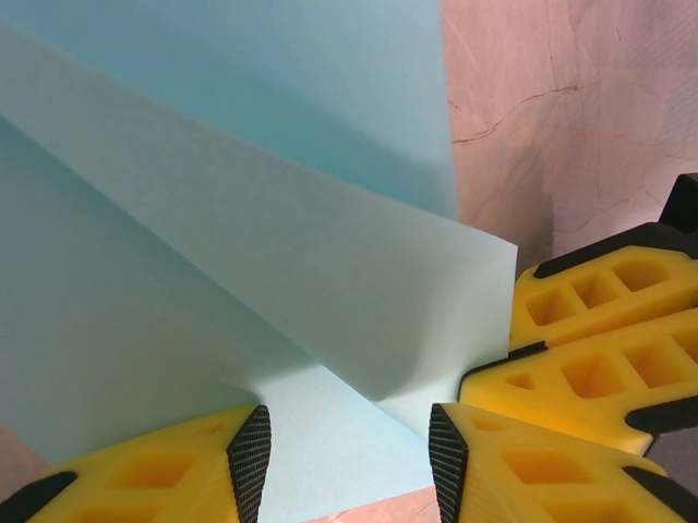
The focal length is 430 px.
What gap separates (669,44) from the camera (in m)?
0.144

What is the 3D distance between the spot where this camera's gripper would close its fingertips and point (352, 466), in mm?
31

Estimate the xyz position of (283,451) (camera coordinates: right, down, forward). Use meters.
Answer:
(-0.014, 0.044, 0.099)

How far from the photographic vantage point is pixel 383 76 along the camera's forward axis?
8.0 centimetres

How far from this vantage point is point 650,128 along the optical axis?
15.9 cm

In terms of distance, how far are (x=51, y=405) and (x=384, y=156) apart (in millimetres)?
72

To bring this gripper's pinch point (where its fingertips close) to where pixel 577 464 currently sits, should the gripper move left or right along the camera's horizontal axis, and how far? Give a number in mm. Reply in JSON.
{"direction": "right", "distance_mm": 35}

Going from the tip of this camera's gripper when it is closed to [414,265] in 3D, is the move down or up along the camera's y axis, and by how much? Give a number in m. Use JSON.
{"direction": "up", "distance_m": 0.035}

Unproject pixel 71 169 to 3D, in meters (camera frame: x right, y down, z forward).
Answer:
(-0.035, -0.012, 0.055)

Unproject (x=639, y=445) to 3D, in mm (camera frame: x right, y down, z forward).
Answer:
(56, 34, 80)

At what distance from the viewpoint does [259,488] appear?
90mm

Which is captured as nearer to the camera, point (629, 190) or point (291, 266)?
point (291, 266)

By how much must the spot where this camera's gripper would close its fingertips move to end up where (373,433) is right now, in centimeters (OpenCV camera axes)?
(0.8, 1.1, 2.3)

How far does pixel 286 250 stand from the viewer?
0.072 meters

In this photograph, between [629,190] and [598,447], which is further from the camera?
[629,190]

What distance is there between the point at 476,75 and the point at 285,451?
0.315 ft

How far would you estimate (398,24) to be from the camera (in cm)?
7.8

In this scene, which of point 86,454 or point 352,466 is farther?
point 352,466

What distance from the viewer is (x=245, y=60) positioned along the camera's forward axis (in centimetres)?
6.4

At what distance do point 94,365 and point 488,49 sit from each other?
0.099m

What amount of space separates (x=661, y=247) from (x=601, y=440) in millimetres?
57

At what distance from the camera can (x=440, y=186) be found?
100 mm

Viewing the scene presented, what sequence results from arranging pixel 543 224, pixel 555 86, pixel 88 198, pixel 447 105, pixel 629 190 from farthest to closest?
pixel 629 190, pixel 543 224, pixel 555 86, pixel 447 105, pixel 88 198

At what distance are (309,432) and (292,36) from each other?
0.272ft

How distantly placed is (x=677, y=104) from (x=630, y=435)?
0.492 feet

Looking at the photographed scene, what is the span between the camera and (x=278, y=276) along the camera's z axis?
7.4 centimetres

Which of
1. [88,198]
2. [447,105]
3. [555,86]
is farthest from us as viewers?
[555,86]
